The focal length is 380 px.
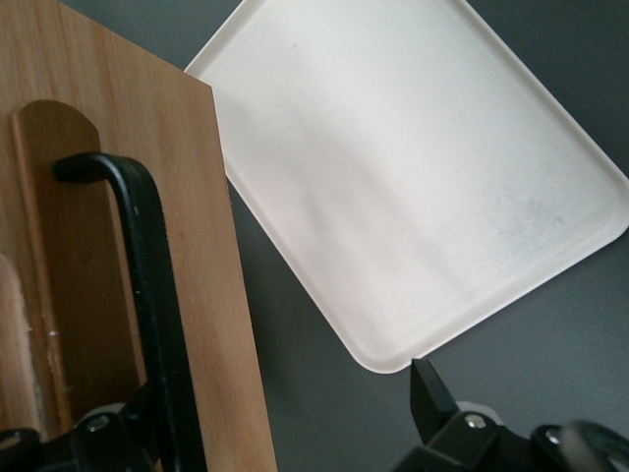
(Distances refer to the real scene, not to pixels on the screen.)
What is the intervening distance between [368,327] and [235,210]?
0.186 m

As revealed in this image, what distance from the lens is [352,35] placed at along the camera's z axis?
351 millimetres

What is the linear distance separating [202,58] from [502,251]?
35.8 centimetres

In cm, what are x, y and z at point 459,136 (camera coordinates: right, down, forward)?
(12.1, -8.7, 32.6)

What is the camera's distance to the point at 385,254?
357 millimetres

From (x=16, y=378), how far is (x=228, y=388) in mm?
95

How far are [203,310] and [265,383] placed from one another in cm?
26.1

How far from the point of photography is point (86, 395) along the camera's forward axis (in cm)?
12.5

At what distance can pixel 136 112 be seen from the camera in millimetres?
177

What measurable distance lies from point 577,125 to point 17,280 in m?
0.355

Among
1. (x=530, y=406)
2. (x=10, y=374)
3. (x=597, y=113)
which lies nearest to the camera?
(x=10, y=374)

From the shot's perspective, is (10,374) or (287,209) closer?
(10,374)

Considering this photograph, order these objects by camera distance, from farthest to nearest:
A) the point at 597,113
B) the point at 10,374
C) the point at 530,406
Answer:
the point at 530,406, the point at 597,113, the point at 10,374

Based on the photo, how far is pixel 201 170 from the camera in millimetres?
213

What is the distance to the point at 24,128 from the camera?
0.126 meters

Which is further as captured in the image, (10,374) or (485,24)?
(485,24)

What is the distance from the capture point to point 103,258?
142 millimetres

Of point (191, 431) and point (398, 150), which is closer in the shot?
point (191, 431)

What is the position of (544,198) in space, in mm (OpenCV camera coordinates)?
(185, -31, 307)

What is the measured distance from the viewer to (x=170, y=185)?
18.8 cm

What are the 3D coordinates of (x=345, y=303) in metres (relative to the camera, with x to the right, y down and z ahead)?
(0.026, 0.066, 0.375)

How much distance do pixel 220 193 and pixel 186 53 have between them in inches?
10.94

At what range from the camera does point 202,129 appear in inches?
8.73
